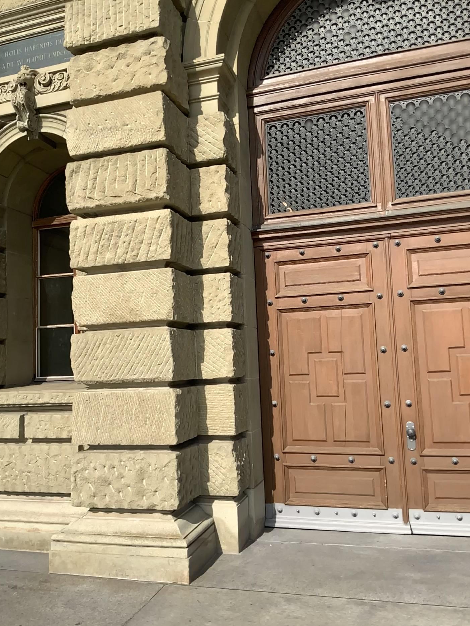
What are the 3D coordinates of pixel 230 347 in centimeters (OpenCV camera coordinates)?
(-4, 31, 486)

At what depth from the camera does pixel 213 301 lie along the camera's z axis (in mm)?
4788

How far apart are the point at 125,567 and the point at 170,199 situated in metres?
3.06

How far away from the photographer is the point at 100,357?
14.7ft

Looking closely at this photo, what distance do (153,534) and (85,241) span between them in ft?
8.05

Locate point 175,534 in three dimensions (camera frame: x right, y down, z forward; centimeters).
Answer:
(-46, 171, 413)

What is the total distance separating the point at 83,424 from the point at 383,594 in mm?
2650

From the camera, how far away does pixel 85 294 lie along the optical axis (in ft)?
15.0

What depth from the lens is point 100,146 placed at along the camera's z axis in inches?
183

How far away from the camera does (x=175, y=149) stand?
15.7 feet

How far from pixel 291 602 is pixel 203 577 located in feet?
2.94

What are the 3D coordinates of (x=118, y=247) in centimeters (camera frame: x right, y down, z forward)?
(-100, -56, 455)

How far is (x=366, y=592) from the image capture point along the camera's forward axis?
3.80 m

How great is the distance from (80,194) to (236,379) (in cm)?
214

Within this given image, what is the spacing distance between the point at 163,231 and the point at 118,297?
0.69 m

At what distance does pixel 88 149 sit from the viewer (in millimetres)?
4649

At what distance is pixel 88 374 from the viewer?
4.48m

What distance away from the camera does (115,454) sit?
175 inches
